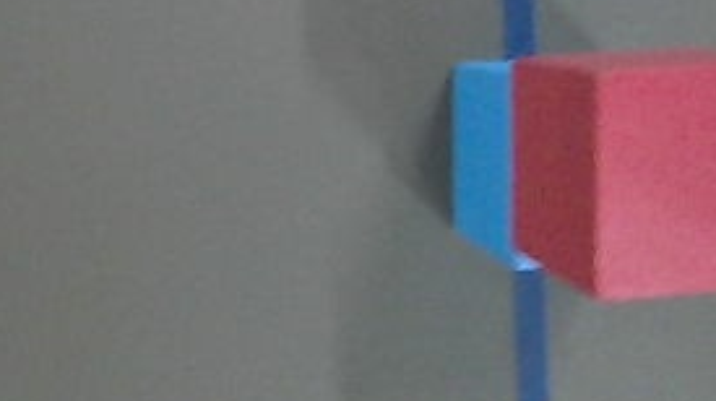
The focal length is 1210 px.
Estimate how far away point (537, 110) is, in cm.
30.2
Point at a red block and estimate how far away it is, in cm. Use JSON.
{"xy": [657, 157], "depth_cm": 27.4}
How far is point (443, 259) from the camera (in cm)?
36.3
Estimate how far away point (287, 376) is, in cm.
35.8
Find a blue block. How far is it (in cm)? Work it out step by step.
Pixel: (482, 84)
Edge pixels: (473, 64), (497, 258)
Size in the image = sqrt((497 - 473)**2 + (258 - 64)**2) = 195 px
Physical size ~ 5.4 cm
Distance from the camera = focal length * physical size / size in the image = 1210 * 5.4 / 195 = 33.5 cm
